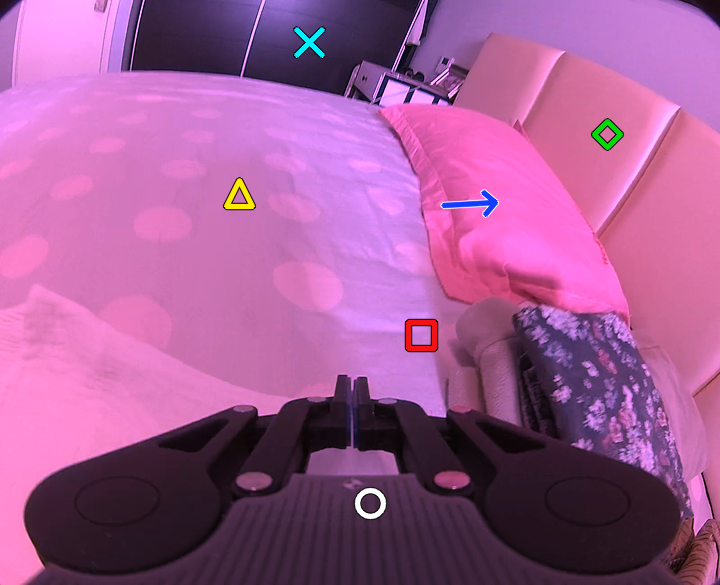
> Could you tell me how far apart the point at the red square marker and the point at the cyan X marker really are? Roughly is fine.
201 cm.
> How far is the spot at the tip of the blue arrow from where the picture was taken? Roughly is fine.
49 cm.
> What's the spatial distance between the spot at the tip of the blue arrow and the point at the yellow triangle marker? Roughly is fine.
39 cm.
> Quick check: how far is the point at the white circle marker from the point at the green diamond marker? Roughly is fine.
98 cm.
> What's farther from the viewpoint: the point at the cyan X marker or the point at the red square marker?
The point at the cyan X marker.
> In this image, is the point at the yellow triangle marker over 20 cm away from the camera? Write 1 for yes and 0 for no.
1
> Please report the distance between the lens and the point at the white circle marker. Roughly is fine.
5 cm.
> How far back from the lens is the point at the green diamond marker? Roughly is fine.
61 cm.
